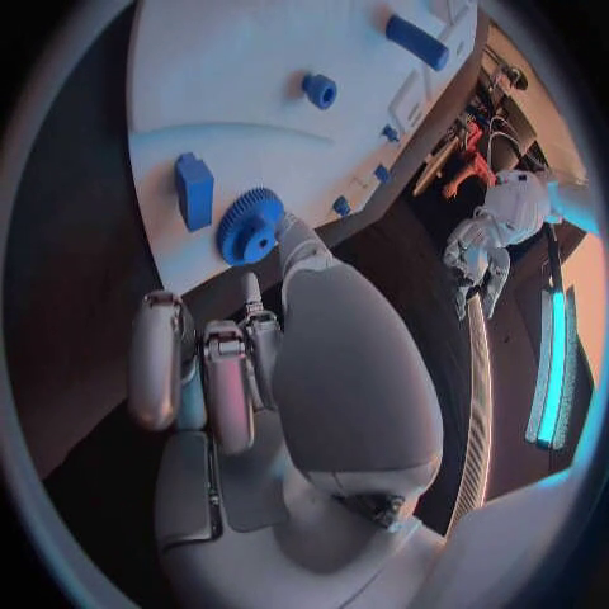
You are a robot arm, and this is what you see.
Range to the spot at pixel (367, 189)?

It's roughly 287 millimetres from the lens.

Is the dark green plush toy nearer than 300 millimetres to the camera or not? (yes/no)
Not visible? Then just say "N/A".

N/A

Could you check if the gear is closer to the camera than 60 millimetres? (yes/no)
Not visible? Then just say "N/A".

No

